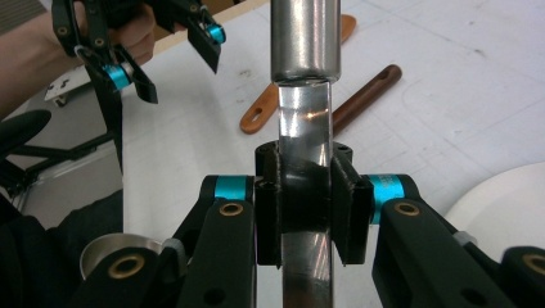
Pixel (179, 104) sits 0.35 meters from the camera.
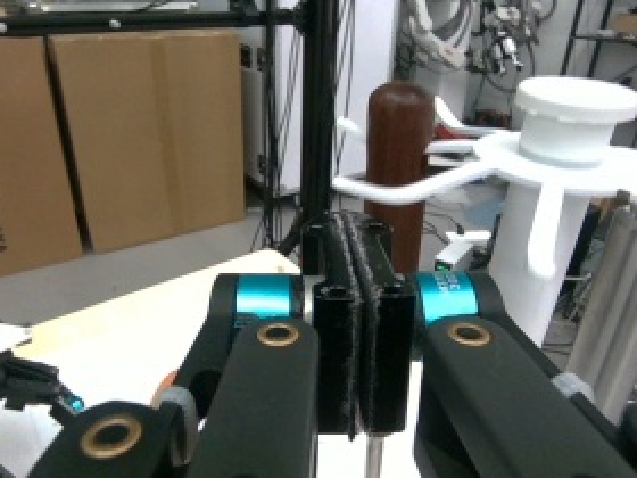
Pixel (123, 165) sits 2.05 meters from the camera.
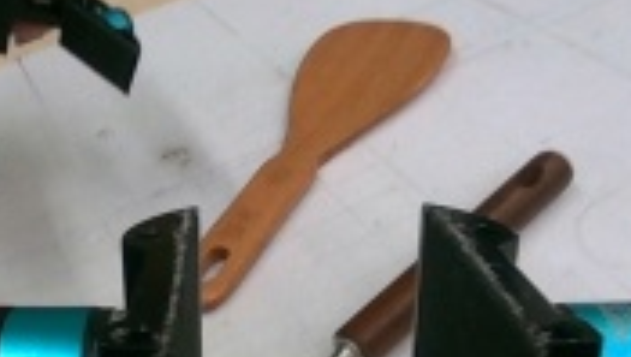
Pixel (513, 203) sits 0.31 meters from the camera.
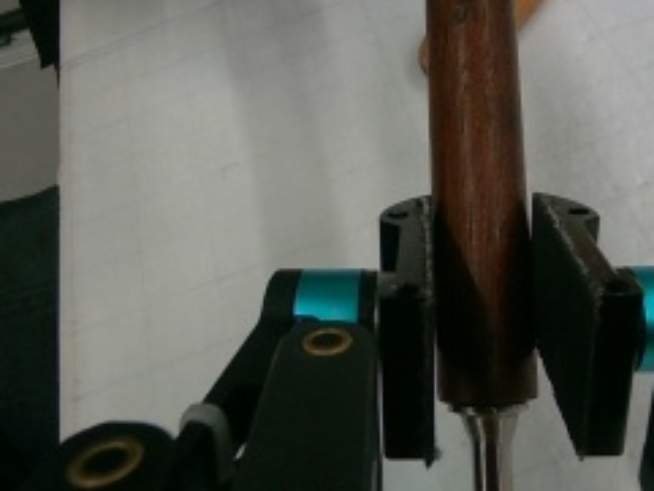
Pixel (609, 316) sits 0.07 meters from the camera.
